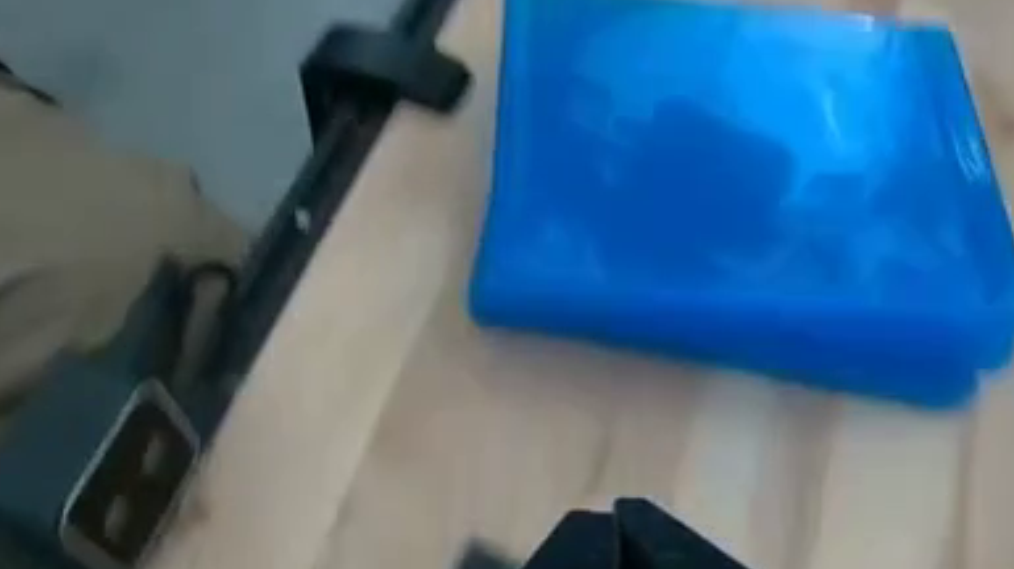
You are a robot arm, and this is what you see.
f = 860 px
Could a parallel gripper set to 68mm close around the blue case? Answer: nope
